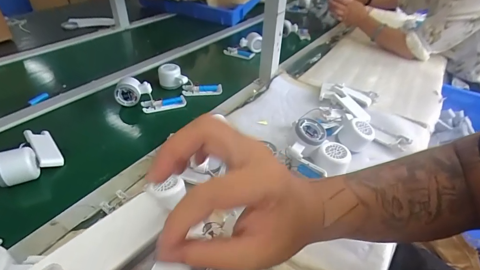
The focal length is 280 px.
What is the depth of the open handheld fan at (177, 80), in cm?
77.0
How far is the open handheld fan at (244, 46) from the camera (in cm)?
99.2
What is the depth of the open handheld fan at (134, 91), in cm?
69.7
